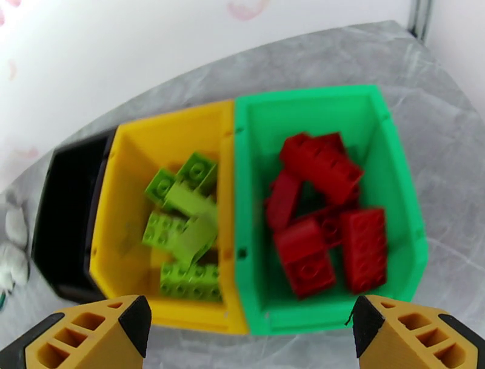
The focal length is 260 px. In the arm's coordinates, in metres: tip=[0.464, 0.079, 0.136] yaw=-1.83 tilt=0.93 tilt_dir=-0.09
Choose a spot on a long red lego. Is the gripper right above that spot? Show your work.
Long red lego: at (362, 226)
Spot straight below the gripper: (278, 306)
Gap right in the image ≈ 0.063 m
Gap up in the image ≈ 0.052 m
Image right, in the arm's axes = (cos(yaw), sin(yaw)) = (cos(-1.83), sin(-1.83)) = (-0.256, -0.967)
Image up, in the arm's axes = (-sin(yaw), cos(yaw)) = (0.967, -0.256)
Move = gap right × image right + gap up × image up = 0.063 × (-0.256, -0.967) + 0.052 × (0.967, -0.256) = (0.034, -0.074) m
Target = tip + move = (0.464, 0.079) + (0.034, -0.074) = (0.498, 0.005) m
Length of the move = √(0.034² + (-0.074)²) = 0.081 m
Lined up (within 0.02 m)? 0.081 ≥ 0.02, so no
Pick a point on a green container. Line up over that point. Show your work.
Green container: at (352, 110)
Spot straight below the gripper: (278, 306)
Gap right in the image ≈ 0.072 m
Gap up in the image ≈ 0.146 m
Image right, in the arm's axes = (cos(yaw), sin(yaw)) = (cos(-1.83), sin(-1.83)) = (-0.256, -0.967)
Image up, in the arm's axes = (-sin(yaw), cos(yaw)) = (0.967, -0.256)
Move = gap right × image right + gap up × image up = 0.072 × (-0.256, -0.967) + 0.146 × (0.967, -0.256) = (0.123, -0.107) m
Target = tip + move = (0.464, 0.079) + (0.123, -0.107) = (0.587, -0.028) m
Length of the move = √(0.123² + (-0.107)²) = 0.163 m
Lined up to begin with (within 0.02 m)? 0.163 ≥ 0.02, so no
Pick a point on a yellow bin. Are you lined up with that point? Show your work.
Yellow bin: at (148, 145)
Spot straight below the gripper: (278, 306)
Gap right in the image ≈ -0.119 m
Gap up in the image ≈ 0.143 m
Image right, in the arm's axes = (cos(yaw), sin(yaw)) = (cos(-1.83), sin(-1.83)) = (-0.256, -0.967)
Image up, in the arm's axes = (-sin(yaw), cos(yaw)) = (0.967, -0.256)
Move = gap right × image right + gap up × image up = -0.119 × (-0.256, -0.967) + 0.143 × (0.967, -0.256) = (0.169, 0.078) m
Target = tip + move = (0.464, 0.079) + (0.169, 0.078) = (0.633, 0.157) m
Length of the move = √(0.169² + 0.078²) = 0.186 m
Lined up (within 0.02 m)? 0.186 ≥ 0.02, so no
